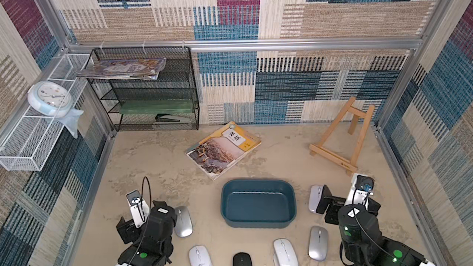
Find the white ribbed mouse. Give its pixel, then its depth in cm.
(199, 256), 85.7 cm
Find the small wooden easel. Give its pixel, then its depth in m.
(326, 154), 1.065 m
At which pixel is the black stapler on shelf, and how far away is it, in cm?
(160, 117), 111.5 cm
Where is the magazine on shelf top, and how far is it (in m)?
(145, 68), 0.892 m
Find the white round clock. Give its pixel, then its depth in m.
(54, 99), 0.766 m
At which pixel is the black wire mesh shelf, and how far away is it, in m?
(168, 101), 1.138 m
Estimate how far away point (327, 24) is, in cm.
92.3
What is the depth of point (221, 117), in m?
1.232
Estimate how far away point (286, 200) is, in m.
0.984
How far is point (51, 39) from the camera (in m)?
0.884
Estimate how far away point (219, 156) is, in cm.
110.7
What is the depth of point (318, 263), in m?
0.864
